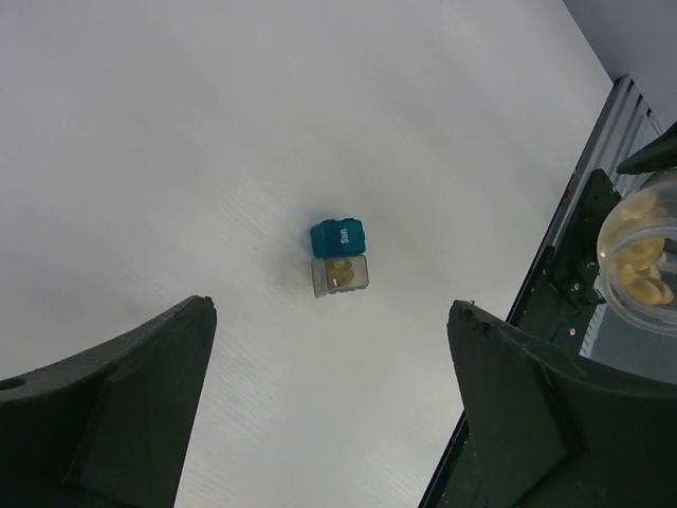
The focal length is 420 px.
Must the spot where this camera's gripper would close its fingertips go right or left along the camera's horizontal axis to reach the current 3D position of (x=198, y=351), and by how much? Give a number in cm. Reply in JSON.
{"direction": "left", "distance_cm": 4.1}

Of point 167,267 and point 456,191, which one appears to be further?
point 456,191

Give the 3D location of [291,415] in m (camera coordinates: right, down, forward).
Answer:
(-0.037, 0.122, 0.317)

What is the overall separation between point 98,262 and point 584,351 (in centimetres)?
52.9

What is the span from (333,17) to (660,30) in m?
0.516

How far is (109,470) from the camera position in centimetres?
8.0

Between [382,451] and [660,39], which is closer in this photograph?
[382,451]

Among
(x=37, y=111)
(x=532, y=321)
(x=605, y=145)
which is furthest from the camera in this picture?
(x=605, y=145)

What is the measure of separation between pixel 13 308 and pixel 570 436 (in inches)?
11.29

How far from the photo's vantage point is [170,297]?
0.284 m

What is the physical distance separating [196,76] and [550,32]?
1.628ft

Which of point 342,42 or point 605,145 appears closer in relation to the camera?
point 342,42

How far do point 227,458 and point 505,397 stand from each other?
249 mm

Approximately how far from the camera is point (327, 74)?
1.215 feet

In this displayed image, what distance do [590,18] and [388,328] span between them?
591 millimetres

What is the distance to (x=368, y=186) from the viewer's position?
378 millimetres

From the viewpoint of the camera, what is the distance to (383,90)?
0.400 meters

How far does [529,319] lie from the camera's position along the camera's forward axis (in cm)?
46.2

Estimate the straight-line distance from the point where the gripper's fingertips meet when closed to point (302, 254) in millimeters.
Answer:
191

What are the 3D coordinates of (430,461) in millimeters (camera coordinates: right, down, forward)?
(83, 188, 377)

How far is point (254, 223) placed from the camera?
32.0cm

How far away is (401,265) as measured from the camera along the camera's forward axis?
386mm

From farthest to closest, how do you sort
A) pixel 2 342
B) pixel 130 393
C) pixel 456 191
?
1. pixel 456 191
2. pixel 2 342
3. pixel 130 393

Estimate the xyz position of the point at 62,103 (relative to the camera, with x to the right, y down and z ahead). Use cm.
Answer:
(-17.9, -9.9, 26.6)

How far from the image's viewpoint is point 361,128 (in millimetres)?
381

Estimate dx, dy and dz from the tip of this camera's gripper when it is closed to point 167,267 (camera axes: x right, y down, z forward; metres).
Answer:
(-0.115, -0.011, 0.136)

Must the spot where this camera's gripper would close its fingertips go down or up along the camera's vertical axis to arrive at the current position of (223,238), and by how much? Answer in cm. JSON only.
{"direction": "up", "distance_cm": 3.1}
